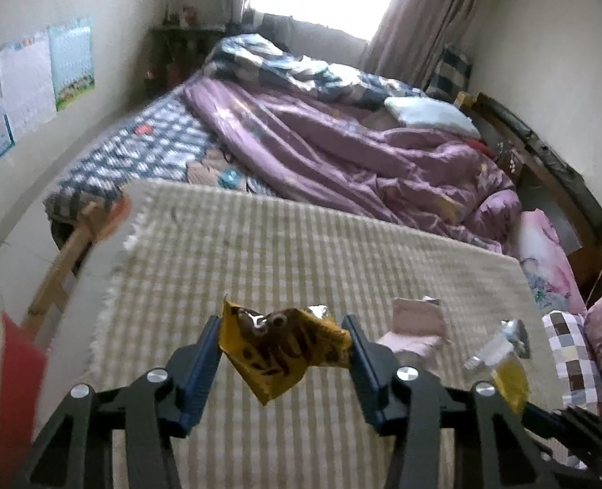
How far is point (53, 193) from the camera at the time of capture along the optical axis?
555mm

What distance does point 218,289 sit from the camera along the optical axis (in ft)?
0.617

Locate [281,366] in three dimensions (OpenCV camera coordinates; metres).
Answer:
(-0.008, 0.050, 0.105)

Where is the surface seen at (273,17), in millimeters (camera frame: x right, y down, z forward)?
(-205, -2071, 1877)

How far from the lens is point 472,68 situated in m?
1.931

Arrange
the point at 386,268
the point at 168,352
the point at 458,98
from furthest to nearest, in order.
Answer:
the point at 458,98, the point at 386,268, the point at 168,352

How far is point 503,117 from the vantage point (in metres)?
1.466

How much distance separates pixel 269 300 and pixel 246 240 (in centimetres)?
5.6

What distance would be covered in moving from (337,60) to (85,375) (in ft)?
9.332

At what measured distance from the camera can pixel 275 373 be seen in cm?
10.4

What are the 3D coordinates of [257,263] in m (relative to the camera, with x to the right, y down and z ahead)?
(-0.034, 0.015, 0.213)

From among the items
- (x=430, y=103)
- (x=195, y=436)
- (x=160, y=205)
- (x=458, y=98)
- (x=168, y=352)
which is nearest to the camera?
(x=195, y=436)

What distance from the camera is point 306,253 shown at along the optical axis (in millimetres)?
233

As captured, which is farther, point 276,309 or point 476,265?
point 476,265

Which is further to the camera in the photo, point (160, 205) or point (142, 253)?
point (160, 205)

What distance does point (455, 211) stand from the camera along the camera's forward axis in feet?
2.899

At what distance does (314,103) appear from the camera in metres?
1.230

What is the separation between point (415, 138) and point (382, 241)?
1040 mm

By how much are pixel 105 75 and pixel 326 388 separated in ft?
7.490

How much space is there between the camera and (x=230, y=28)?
5.862ft

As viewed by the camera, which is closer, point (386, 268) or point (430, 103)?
point (386, 268)

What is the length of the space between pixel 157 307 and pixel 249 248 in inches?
3.42

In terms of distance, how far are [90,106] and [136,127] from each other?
1.092 m
